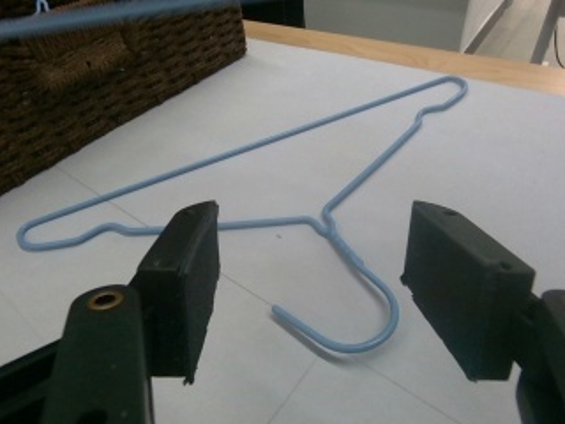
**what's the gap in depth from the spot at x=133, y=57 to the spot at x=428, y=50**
10.5 centimetres

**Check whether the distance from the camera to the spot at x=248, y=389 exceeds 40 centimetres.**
no

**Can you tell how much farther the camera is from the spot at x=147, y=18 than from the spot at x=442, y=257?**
26.9 centimetres

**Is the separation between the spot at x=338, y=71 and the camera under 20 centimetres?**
no

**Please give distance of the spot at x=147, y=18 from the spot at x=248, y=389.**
33.1 centimetres

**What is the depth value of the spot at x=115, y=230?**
27.0 centimetres

